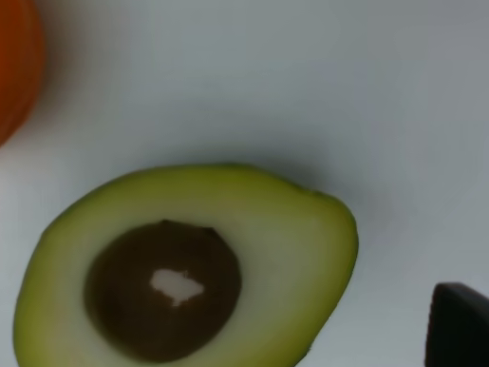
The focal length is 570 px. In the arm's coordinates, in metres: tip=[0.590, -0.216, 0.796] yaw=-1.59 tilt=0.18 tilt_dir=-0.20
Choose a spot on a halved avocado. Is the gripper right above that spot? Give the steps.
Halved avocado: pixel (187, 281)
Going straight down, the gripper lands at: (200, 277)
Offset right in the image ~ -0.003 m
Offset up in the image ~ -0.002 m
Image right, in the arm's axes = (cos(yaw), sin(yaw)) = (cos(-1.59), sin(-1.59)) = (-0.019, -1.000)
Image up, in the arm's axes = (-sin(yaw), cos(yaw)) = (1.000, -0.019)
Move = offset right * image right + offset up * image up = -0.003 * (-0.019, -1.000) + (-0.002) * (1.000, -0.019) = (-0.002, 0.003) m
Target = tip + move = (0.590, -0.216) + (-0.002, 0.003) = (0.588, -0.213) m
Length of the move = sqrt((-0.002)**2 + 0.003**2) = 0.004 m
Lined up (within 0.02 m)? 0.004 < 0.02, so yes
